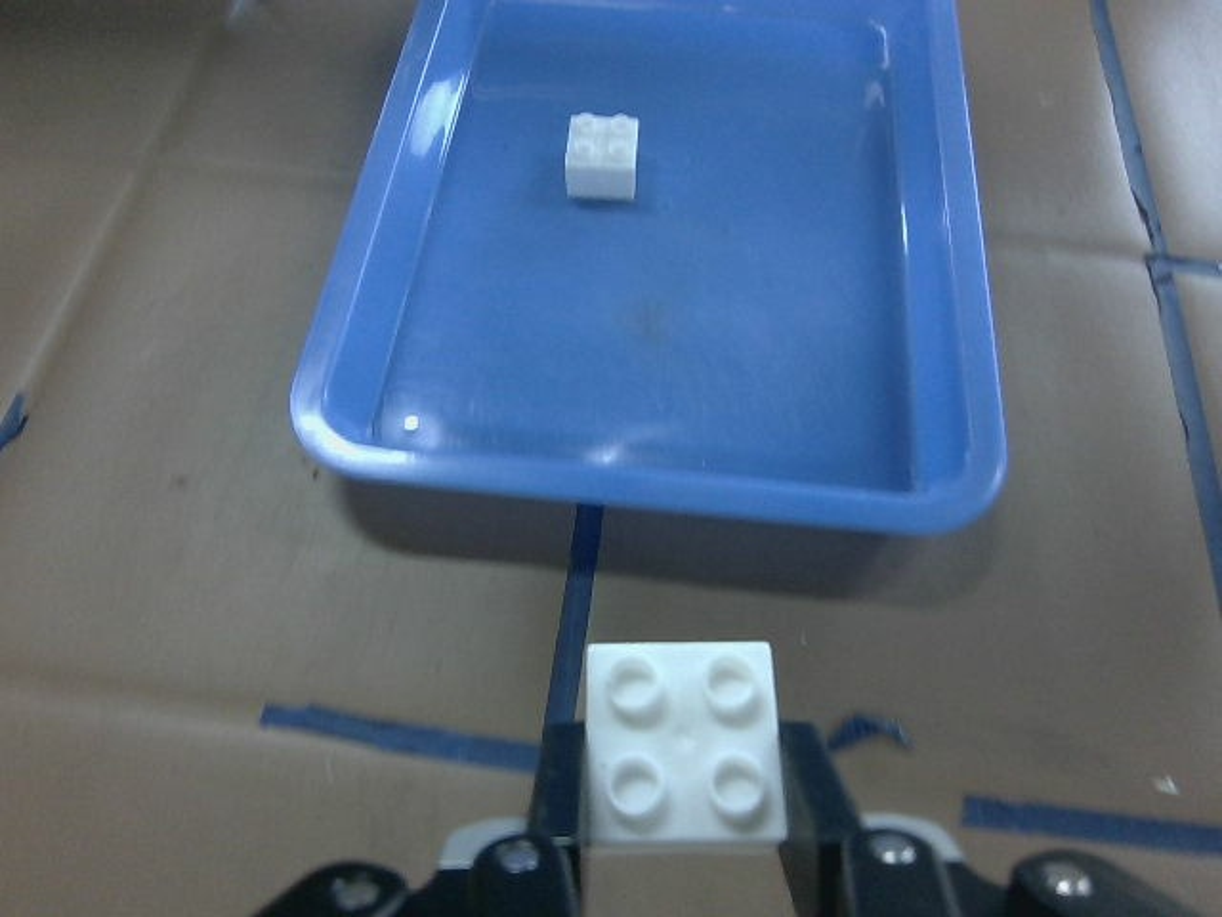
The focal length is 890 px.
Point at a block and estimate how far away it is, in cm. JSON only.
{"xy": [680, 715], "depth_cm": 14.7}
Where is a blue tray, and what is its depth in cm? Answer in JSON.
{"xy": [753, 342], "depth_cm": 37.9}
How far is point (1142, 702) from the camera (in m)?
0.305
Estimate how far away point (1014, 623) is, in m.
0.319
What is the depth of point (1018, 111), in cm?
45.0
